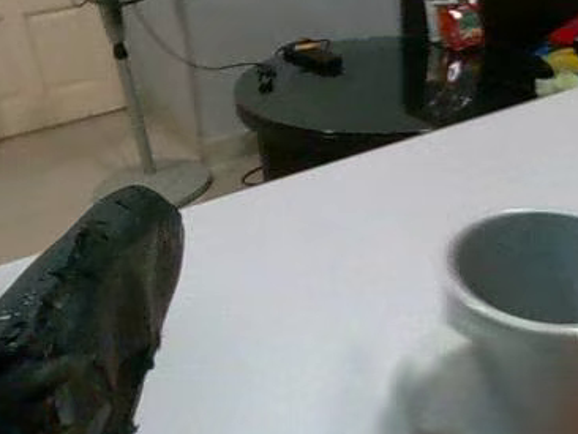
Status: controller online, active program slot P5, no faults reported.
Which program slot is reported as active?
The active program slot is P5.

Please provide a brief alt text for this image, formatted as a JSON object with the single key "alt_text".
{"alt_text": "A dark gripper finger and a grey metallic cup at a white table, with a round black table in the background."}

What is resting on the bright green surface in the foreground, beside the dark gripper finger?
The foreground surface is white, not green; a grey cup.

Find the depth of the point at (x=504, y=281). Use meters. Just the number.
0.280

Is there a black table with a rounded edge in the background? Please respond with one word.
Yes

Work out how far the grey mug located at (x=526, y=347) is from the camera's viewpoint. Use meters. Just the number.
0.230

I want the depth gap: how far behind the point at (x=112, y=347) is the point at (x=465, y=262)? Use meters. Just the number.
0.194

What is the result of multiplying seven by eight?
Fifty-six

